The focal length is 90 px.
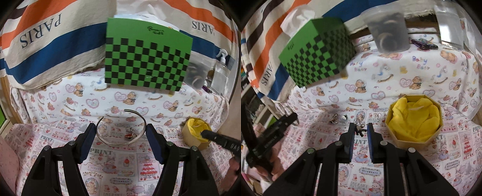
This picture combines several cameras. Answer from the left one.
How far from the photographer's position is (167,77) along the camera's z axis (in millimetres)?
170

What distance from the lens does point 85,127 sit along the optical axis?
0.829 ft

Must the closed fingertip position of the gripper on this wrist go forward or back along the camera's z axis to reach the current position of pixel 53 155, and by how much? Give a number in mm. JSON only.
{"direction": "back", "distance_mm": 77}

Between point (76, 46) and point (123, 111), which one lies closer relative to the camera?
point (76, 46)

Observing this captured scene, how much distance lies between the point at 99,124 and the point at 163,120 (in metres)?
0.202

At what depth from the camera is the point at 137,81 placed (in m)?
0.181

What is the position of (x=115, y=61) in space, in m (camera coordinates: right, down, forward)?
(-0.007, -0.071, 0.159)

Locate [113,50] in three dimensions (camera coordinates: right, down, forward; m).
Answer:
(-0.011, -0.089, 0.147)

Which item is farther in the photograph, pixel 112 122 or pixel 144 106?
pixel 112 122

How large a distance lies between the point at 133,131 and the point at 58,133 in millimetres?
227

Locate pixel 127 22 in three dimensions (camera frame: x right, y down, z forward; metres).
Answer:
(0.012, -0.133, 0.115)

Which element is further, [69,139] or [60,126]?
[60,126]

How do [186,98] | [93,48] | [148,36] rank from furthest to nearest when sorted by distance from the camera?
[186,98] → [93,48] → [148,36]

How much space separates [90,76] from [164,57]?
0.171m

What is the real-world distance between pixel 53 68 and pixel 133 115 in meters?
0.245

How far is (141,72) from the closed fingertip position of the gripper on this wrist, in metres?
0.105

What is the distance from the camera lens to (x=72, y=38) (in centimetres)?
15.0

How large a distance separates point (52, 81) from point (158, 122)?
34.2 cm

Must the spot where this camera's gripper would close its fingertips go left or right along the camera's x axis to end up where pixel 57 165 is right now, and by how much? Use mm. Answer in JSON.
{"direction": "left", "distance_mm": 53}

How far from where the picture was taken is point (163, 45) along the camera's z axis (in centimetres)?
13.4

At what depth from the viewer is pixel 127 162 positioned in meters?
0.172

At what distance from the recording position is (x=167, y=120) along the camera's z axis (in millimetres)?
266

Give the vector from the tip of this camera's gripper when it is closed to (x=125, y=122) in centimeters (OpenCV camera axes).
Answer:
(1.7, 3.0, 14.3)

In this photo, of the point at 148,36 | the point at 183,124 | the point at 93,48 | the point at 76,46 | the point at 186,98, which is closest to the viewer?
the point at 148,36

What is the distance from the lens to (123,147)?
0.678ft

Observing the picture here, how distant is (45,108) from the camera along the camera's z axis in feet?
0.812

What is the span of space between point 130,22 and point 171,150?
0.601 feet
